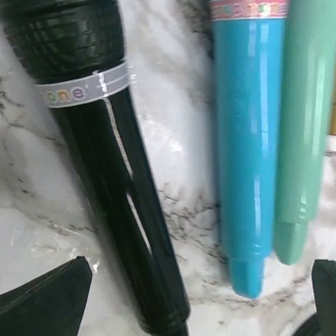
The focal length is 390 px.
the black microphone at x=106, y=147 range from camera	16.3 cm
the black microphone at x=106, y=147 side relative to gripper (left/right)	left
